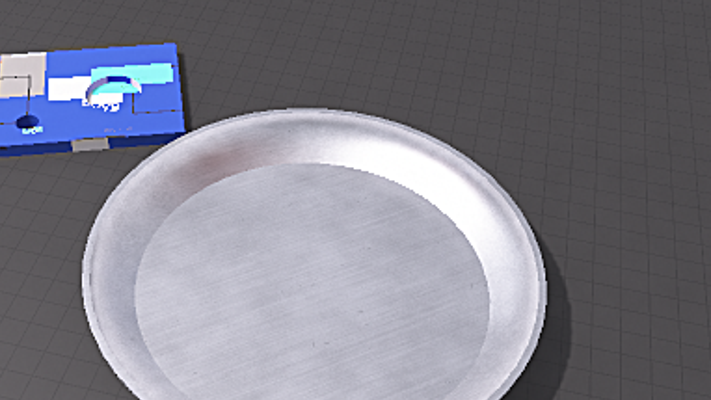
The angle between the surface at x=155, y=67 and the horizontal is 0°.
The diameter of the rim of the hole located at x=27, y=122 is 15 millimetres.
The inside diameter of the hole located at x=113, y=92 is 38 millimetres.
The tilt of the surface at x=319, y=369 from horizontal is 0°.
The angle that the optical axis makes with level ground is 45°.
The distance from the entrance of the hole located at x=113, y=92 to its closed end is 6 millimetres.
